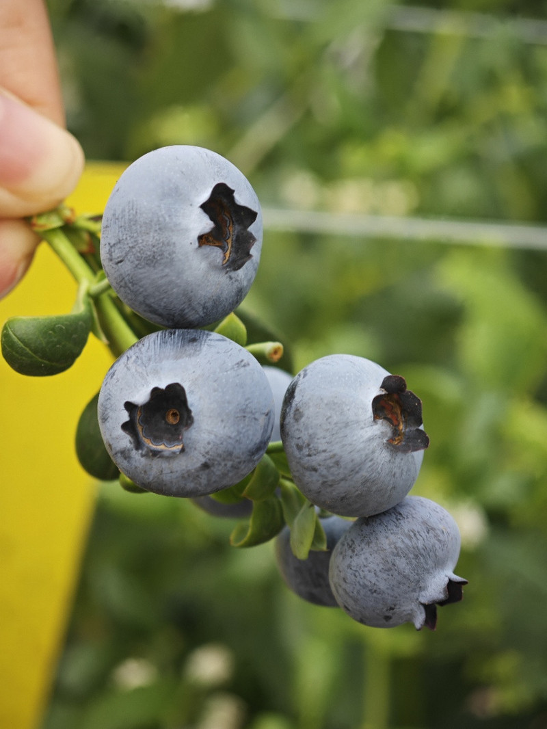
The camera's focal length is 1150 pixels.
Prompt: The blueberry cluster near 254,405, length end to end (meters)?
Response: ~0.050 meters

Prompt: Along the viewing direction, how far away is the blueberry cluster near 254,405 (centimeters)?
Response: ~10.5 centimeters

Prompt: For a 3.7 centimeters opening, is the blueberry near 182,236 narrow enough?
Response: Yes

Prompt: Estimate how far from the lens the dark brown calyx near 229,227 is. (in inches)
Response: ~4.3 inches

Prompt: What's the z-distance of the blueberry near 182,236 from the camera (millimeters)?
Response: ~107 millimeters

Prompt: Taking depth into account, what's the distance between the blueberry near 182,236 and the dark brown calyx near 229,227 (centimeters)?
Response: ~0.5 centimeters

